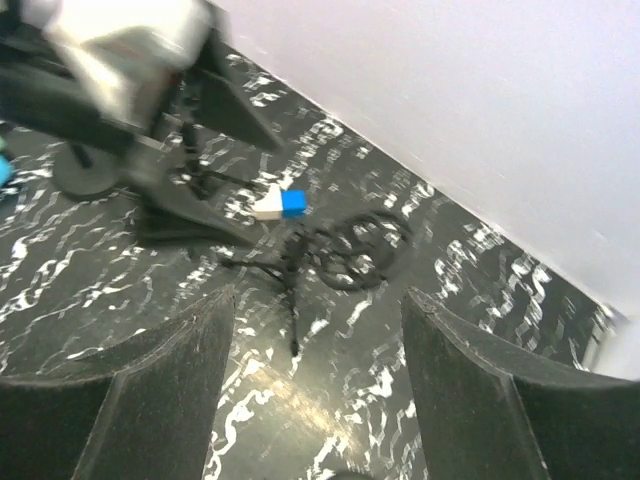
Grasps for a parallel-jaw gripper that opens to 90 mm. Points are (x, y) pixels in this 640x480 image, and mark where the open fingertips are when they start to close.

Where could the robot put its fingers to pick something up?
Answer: [[280, 234], [314, 264]]

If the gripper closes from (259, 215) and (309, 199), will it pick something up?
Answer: No

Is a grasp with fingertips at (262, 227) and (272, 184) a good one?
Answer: Yes

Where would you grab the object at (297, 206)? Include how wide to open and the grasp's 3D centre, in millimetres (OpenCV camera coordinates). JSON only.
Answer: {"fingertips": [[260, 197], [310, 217]], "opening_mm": 89, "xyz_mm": [-58, -60, 646]}

